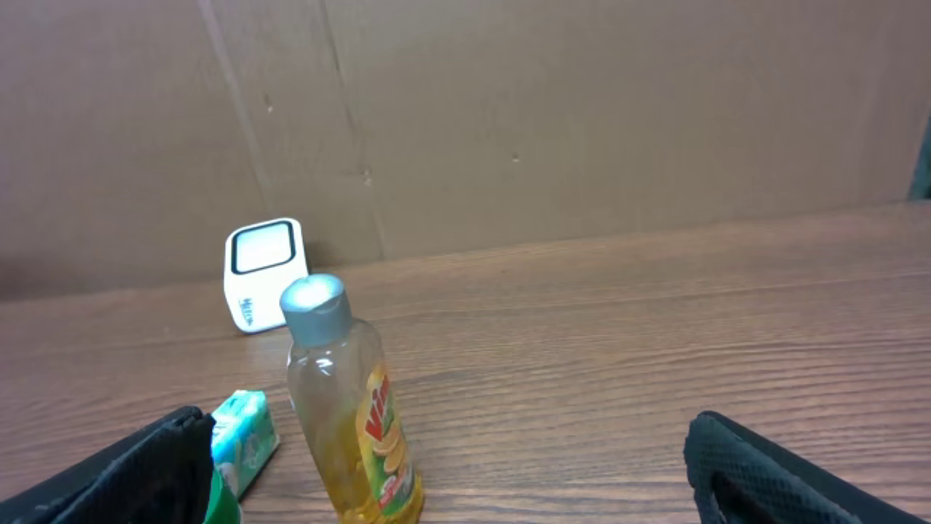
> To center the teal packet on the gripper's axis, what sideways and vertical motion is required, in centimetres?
15.0 cm to the left and 17.6 cm down, then it's aligned.
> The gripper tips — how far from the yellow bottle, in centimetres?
Around 14.7 cm, I'd say.
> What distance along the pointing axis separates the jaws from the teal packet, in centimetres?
It's 16.7 cm.
